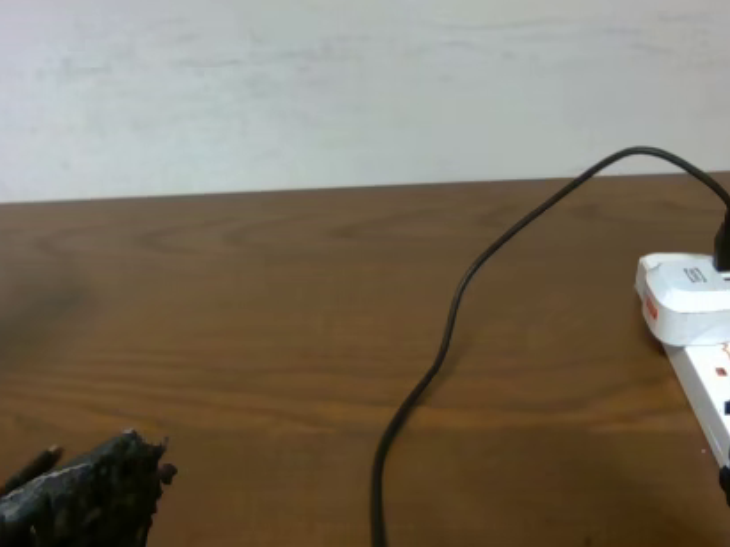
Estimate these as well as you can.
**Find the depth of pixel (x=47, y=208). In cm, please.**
~69.1 cm

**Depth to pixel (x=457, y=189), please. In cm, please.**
~59.3 cm

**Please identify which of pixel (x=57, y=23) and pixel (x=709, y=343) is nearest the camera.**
Pixel (x=709, y=343)

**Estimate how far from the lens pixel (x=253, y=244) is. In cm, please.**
~54.5 cm

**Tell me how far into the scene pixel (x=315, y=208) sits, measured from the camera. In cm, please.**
~59.4 cm

